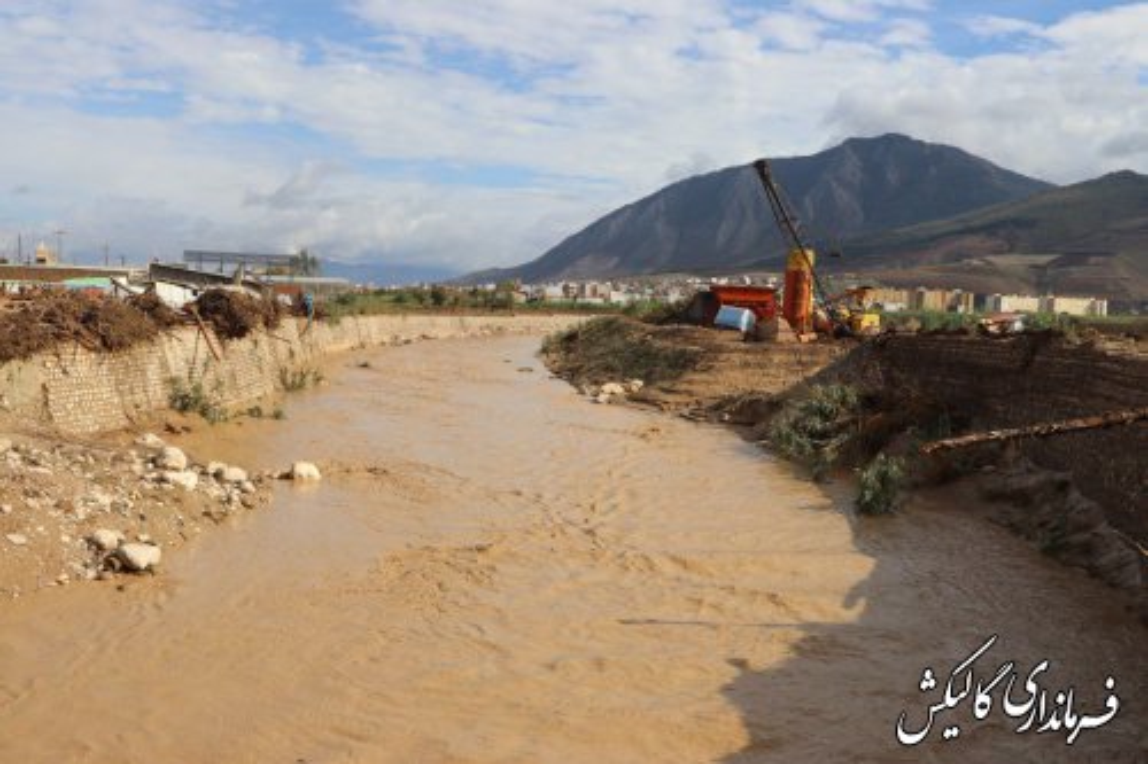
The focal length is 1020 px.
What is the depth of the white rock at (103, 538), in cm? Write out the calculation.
Endpoints: (87, 538), (124, 538)
Actual size: about 38.9 cm
Size in the image = 124 - 87 = 37 px
Depth = focal length * actual size / size in the image = 1020 * 38.9 / 37 = 1072.4 cm
